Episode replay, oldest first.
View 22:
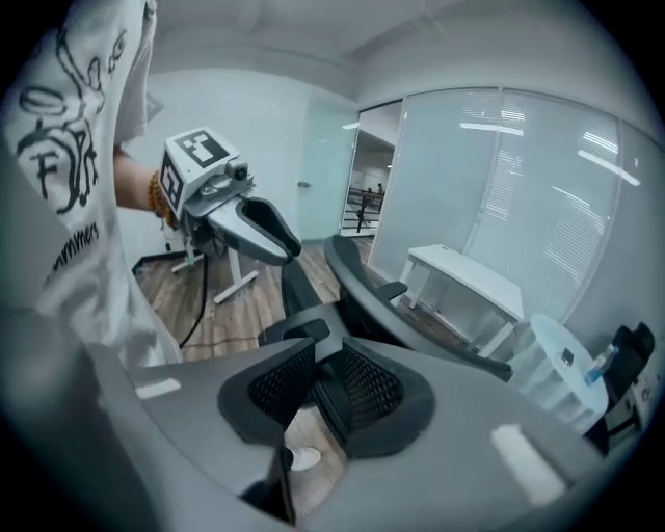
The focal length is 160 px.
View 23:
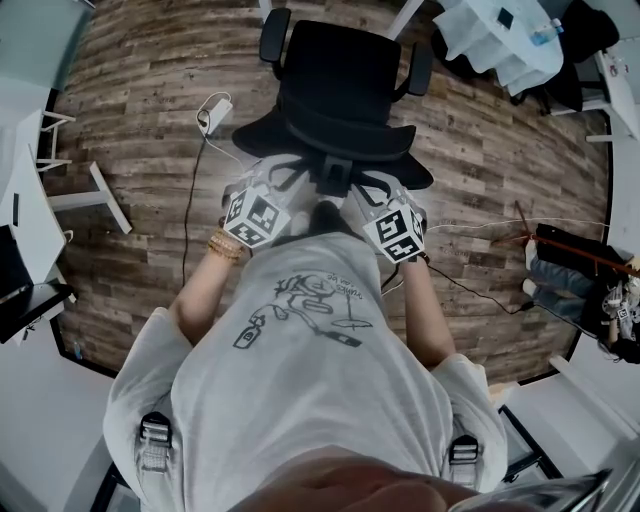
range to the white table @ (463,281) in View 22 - 0.82 meters
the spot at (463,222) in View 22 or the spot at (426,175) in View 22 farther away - the spot at (426,175) in View 22
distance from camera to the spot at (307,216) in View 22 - 2.79 meters
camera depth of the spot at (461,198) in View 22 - 1.26 meters
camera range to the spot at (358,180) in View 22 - 3.23 meters
